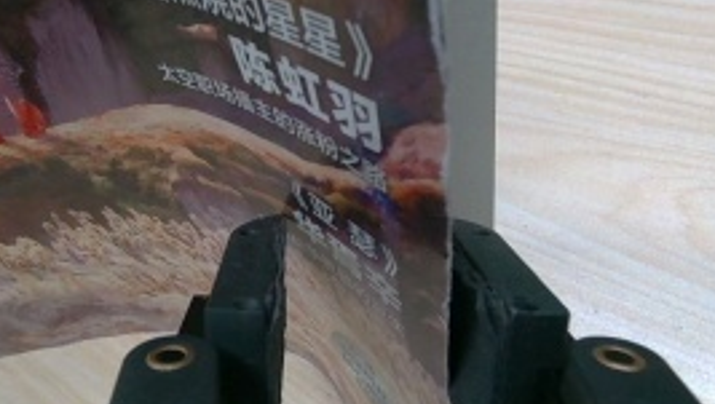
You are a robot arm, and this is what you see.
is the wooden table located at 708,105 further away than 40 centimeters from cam no
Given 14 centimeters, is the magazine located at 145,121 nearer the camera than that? yes
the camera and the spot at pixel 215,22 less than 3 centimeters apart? no
